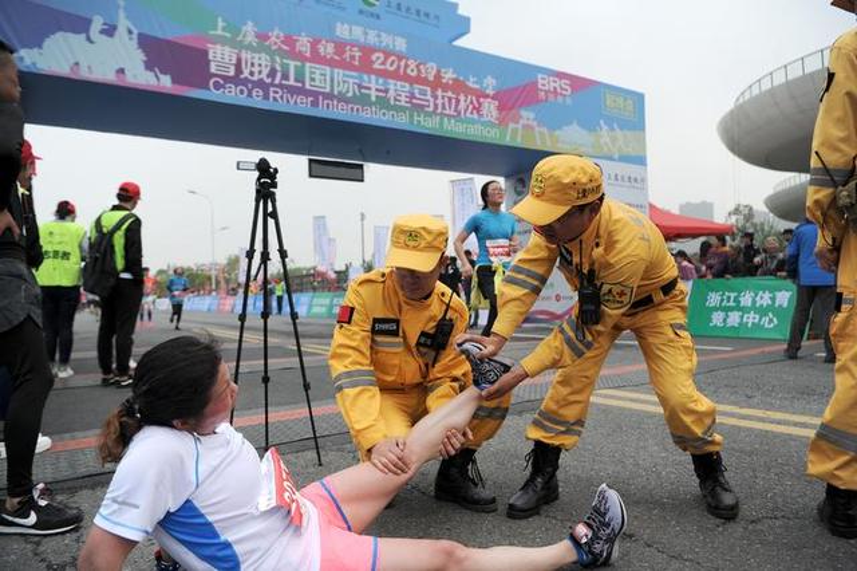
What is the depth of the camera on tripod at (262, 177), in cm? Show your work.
Endpoints: (240, 160), (275, 189)
Actual span ≈ 25.0 cm
Span in the image = √((275 − 240)² + (189 − 160)²) = 45 px
Focal length ≈ 590 px
Depth = focal length × actual span ÷ span in the image = 590 × 25.0 ÷ 45 = 327.8 cm
